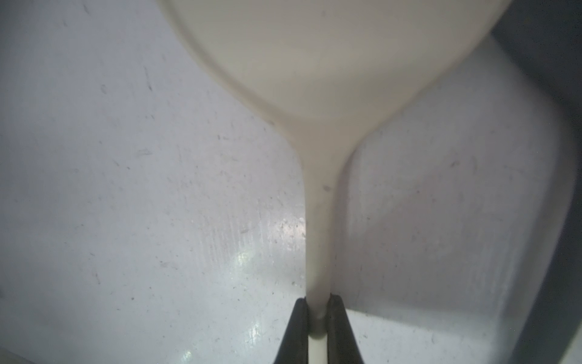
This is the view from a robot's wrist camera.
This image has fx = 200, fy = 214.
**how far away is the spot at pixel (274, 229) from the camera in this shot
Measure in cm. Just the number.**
9.6

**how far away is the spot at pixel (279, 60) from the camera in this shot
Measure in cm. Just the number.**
7.2

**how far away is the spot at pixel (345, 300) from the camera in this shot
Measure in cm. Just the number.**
9.6

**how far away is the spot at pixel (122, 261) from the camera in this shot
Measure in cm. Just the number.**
13.4

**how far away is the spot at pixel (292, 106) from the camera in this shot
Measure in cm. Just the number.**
7.4

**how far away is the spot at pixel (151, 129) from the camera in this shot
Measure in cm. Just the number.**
9.9

